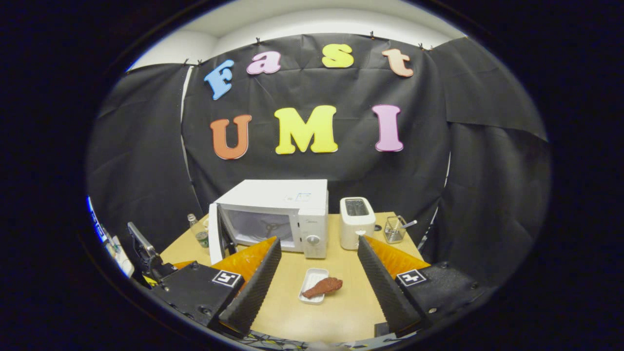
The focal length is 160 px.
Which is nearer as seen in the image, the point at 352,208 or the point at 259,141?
the point at 352,208

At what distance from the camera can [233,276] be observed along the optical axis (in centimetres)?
6.7

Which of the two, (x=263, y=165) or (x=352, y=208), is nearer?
(x=352, y=208)

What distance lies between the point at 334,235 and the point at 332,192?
0.330 meters

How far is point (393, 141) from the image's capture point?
0.770 meters

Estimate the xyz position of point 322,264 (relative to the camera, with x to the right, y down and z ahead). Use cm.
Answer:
(3.5, 36.0, 50.2)

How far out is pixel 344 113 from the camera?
0.794 meters

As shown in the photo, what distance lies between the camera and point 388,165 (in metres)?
0.818

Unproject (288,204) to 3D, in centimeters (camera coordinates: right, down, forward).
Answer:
(-8.0, 9.1, 48.6)

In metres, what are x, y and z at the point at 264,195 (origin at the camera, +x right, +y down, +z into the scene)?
(-0.186, 0.068, 0.564)

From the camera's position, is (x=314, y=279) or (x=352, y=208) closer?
(x=314, y=279)

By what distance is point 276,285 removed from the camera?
404 millimetres

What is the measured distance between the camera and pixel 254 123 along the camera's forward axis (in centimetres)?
82.1

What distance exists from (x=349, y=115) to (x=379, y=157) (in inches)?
12.45

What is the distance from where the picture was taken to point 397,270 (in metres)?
0.079

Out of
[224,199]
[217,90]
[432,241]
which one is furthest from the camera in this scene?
[432,241]

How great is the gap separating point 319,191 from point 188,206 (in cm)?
95.1

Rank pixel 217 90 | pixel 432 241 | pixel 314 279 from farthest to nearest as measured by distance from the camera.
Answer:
1. pixel 432 241
2. pixel 217 90
3. pixel 314 279

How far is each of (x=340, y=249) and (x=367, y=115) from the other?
2.594ft

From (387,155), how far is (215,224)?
2.941 feet

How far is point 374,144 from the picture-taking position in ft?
2.627

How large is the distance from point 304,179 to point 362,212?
463mm

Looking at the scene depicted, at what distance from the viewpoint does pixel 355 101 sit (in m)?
0.758
